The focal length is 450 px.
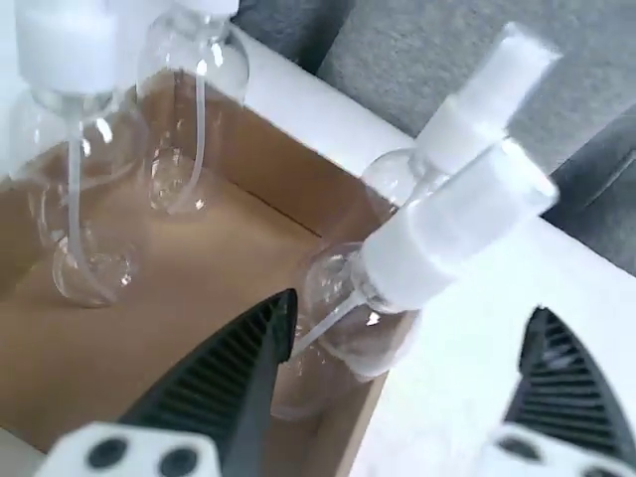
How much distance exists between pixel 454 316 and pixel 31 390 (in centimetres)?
21.8

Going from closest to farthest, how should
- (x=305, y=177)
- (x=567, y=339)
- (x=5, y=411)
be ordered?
(x=567, y=339) → (x=5, y=411) → (x=305, y=177)

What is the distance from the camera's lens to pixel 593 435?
0.078 m

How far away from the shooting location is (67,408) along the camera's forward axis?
18.0cm

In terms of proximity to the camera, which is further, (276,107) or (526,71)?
(276,107)

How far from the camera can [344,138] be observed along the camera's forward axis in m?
0.338

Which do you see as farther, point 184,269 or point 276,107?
point 276,107

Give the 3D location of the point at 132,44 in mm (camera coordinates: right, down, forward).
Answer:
(-141, -141, 326)

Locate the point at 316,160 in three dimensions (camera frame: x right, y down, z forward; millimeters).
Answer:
(-6, -43, 243)

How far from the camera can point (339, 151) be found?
327 mm

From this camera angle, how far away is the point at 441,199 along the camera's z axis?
0.349 feet

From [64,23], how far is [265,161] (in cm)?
14.9

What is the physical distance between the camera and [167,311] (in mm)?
216

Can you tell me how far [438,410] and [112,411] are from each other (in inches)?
6.05

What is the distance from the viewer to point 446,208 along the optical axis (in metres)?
0.105

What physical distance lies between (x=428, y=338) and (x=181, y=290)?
0.139 meters

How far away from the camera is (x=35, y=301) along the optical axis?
7.76 inches

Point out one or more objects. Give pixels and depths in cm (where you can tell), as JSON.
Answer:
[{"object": "grey backdrop", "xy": [417, 59]}, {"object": "tilted capped bottle", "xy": [437, 238]}, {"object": "box", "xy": [198, 268], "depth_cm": 23.4}]
